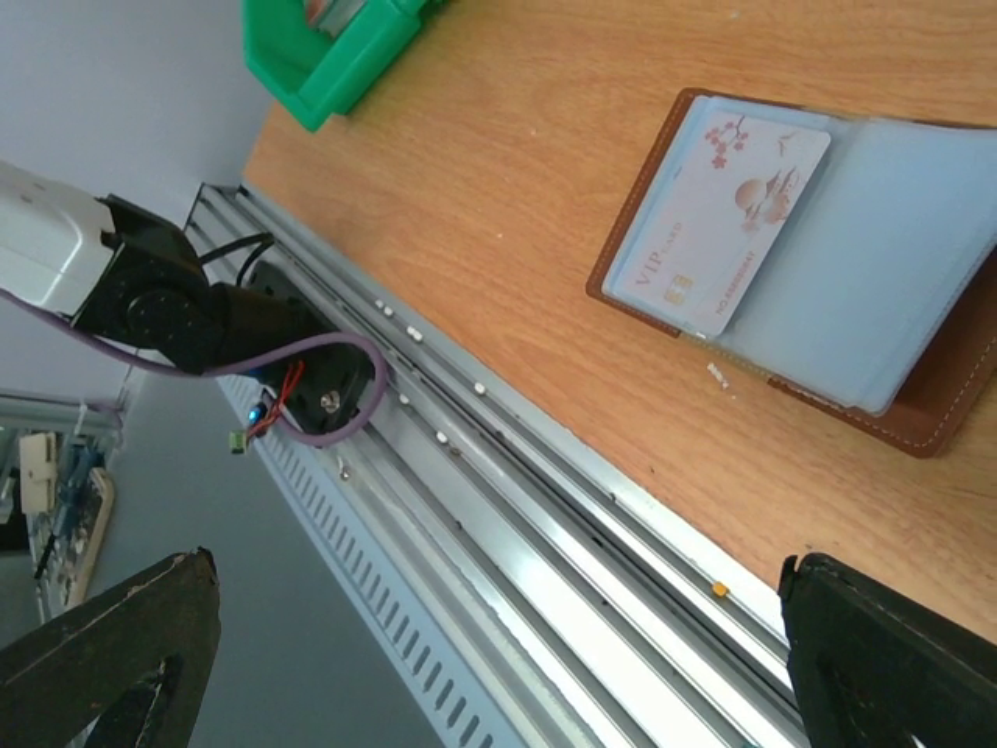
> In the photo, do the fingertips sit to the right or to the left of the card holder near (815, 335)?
left
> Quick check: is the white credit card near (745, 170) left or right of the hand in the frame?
right
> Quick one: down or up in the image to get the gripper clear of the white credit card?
down
